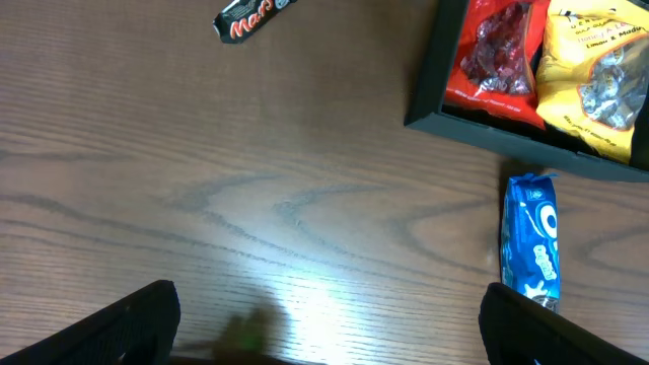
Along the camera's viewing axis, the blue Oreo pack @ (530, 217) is 0.29 m out.
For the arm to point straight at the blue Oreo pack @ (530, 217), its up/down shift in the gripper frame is 0.08 m down.
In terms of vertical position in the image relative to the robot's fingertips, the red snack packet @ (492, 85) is further up.
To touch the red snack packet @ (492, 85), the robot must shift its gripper 0.14 m right, 0.02 m up and 0.22 m forward.
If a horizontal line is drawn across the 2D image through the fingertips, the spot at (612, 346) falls below it.
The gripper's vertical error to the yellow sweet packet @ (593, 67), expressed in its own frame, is 0.04 m up.
